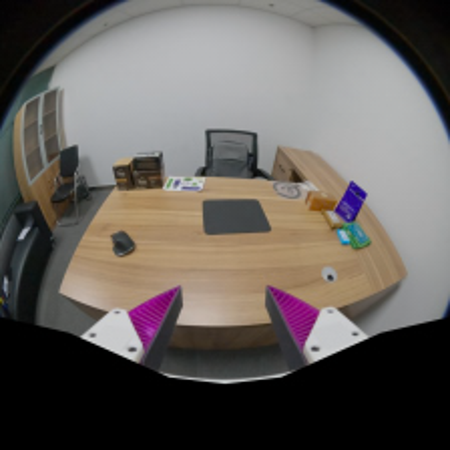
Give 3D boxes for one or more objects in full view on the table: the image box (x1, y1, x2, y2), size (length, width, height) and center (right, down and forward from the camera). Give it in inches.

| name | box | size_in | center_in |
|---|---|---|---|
| black computer mouse | [110, 231, 135, 257] | [3.6, 2.6, 1.7] | [-13.7, 2.7, 20.4] |

